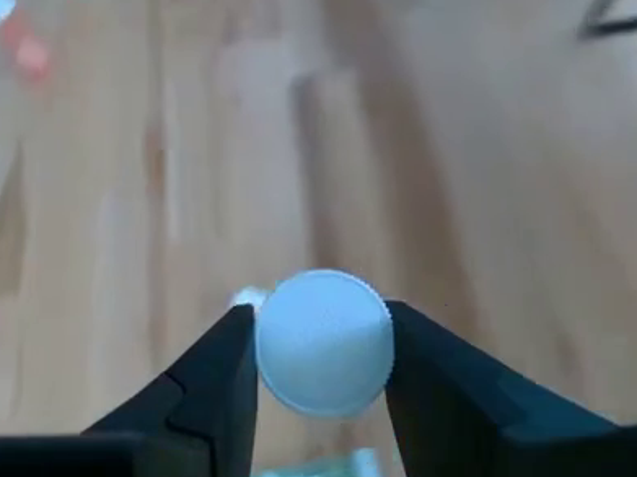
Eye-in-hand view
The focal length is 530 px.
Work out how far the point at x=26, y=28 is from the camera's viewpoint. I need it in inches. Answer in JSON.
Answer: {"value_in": 15.4}
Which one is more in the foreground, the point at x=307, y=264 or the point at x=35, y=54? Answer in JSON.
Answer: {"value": "point at x=307, y=264"}
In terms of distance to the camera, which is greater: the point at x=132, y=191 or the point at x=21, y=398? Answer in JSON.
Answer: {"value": "point at x=132, y=191"}
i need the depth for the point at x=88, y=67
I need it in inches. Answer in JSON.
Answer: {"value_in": 14.6}
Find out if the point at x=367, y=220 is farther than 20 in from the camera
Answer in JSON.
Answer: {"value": false}
